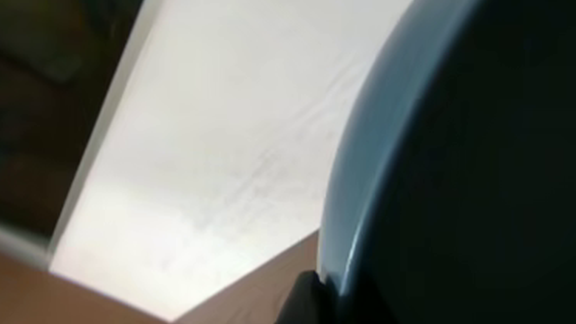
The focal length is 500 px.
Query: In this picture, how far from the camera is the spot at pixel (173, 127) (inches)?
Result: ~27.4 in.
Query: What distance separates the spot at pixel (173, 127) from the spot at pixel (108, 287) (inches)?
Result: ~31.4 in.
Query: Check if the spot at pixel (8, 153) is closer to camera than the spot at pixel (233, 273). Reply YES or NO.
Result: NO.
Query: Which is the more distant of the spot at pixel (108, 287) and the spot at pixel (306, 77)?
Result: The spot at pixel (108, 287).
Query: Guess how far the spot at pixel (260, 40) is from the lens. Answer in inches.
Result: ~20.7 in.
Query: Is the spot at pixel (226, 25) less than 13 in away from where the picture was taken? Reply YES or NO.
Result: NO.
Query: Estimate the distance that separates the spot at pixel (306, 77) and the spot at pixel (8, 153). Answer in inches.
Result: ~45.4 in.
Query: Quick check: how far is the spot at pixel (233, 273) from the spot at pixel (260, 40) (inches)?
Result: ~25.0 in.
